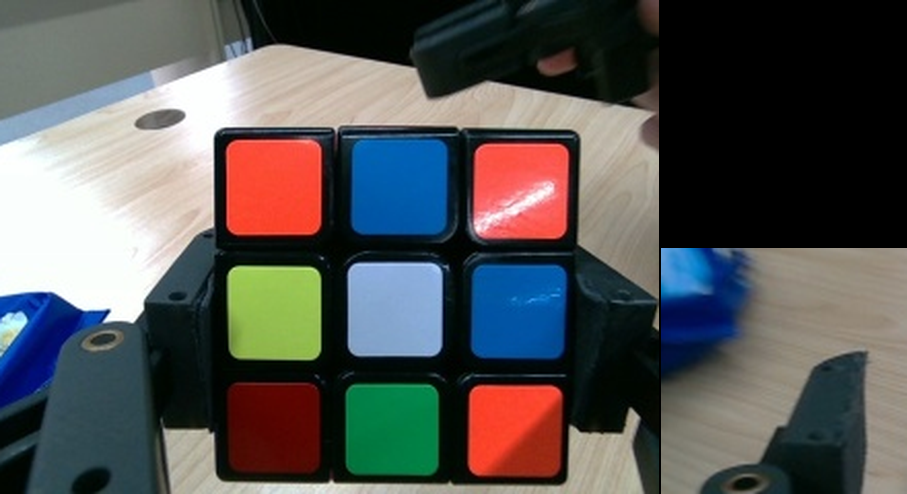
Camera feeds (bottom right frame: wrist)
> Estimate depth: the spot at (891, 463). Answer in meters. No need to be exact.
0.23 m
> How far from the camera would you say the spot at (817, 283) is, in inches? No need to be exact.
14 in
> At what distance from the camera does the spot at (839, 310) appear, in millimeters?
318 mm
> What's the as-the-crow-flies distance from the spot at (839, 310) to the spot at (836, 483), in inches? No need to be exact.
10 in
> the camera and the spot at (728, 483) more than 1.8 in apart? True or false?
true
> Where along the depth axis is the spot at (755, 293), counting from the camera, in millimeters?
354 mm
